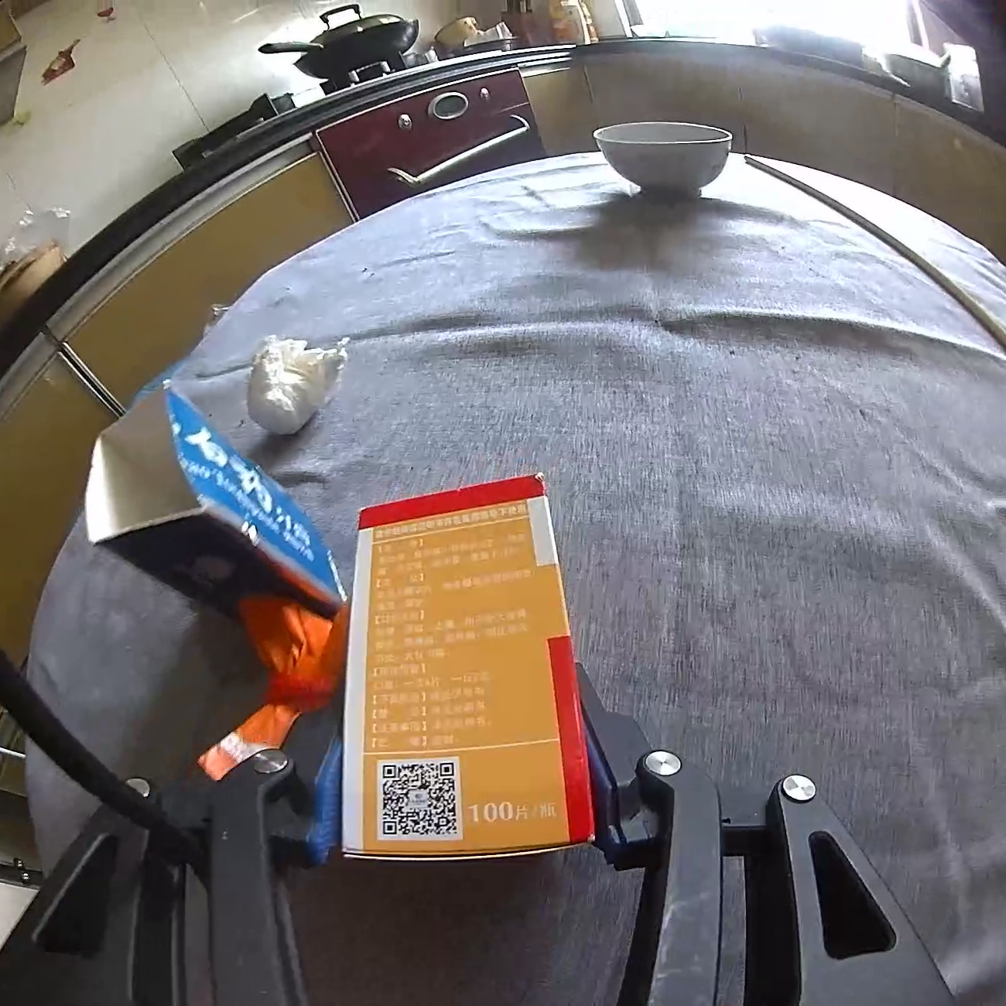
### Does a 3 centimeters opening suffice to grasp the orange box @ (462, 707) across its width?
No

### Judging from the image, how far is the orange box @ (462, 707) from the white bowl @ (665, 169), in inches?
Around 15 inches.

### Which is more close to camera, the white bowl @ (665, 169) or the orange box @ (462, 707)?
Should be the orange box.

